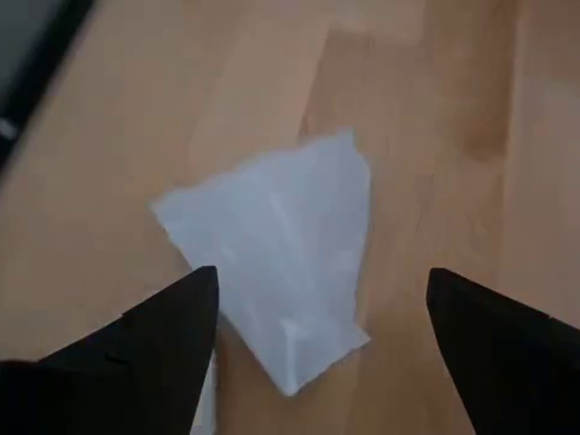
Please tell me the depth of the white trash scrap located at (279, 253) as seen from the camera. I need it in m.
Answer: About 0.149 meters.
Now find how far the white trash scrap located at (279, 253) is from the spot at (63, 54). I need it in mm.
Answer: About 145 millimeters.
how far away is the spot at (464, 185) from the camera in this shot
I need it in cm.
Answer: About 15.8 centimeters.
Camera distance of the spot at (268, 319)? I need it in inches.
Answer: About 5.5 inches.
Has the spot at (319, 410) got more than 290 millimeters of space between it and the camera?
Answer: No.
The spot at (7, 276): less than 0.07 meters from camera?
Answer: No.
